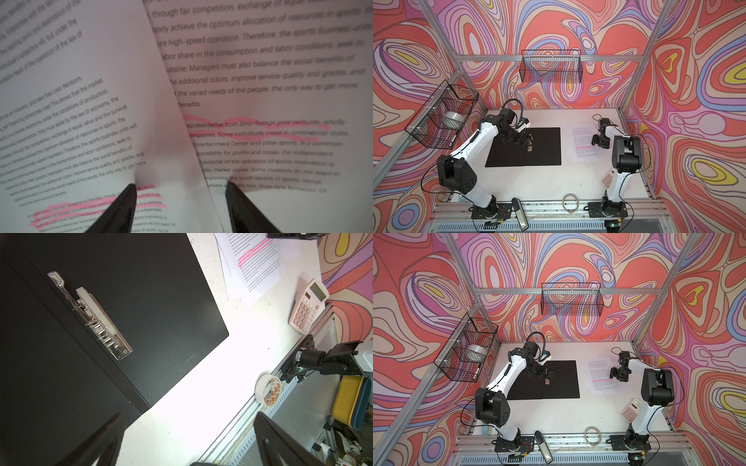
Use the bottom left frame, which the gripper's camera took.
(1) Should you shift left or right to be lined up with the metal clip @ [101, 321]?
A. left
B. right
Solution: A.
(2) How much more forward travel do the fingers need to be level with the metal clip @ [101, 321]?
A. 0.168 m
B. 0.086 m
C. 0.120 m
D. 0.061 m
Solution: C.
